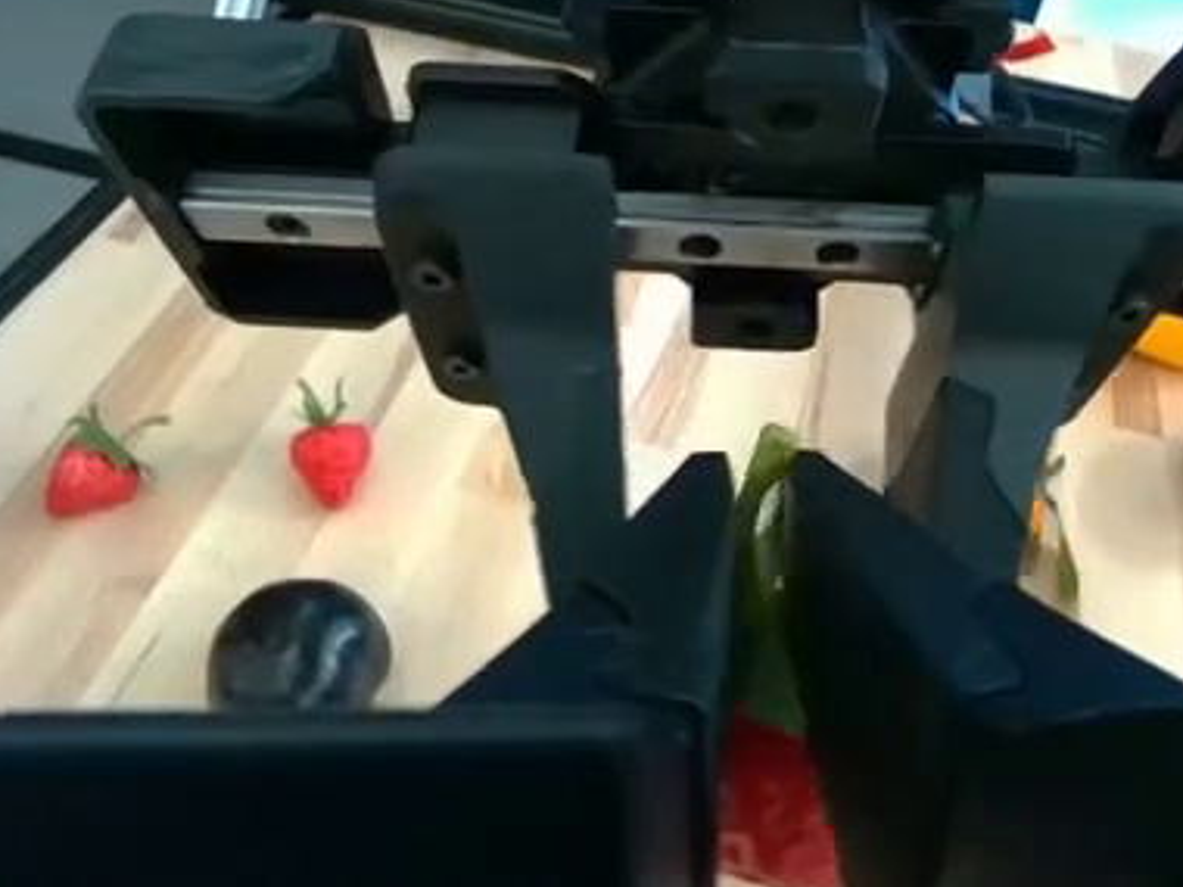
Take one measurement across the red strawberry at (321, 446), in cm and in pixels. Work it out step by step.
True span ~ 3.0 cm
Edges: (291, 446), (368, 446)
Span in the image = 368 - 291 = 77 px
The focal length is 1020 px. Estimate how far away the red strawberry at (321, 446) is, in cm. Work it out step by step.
Distance from the camera = focal length * true span / span in the image = 1020 * 3.0 / 77 = 39.7 cm
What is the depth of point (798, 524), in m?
0.092
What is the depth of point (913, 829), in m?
0.067
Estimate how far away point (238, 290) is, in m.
0.168
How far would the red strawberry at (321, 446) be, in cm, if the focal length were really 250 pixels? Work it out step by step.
Distance from the camera = focal length * true span / span in the image = 250 * 3.0 / 77 = 9.7 cm
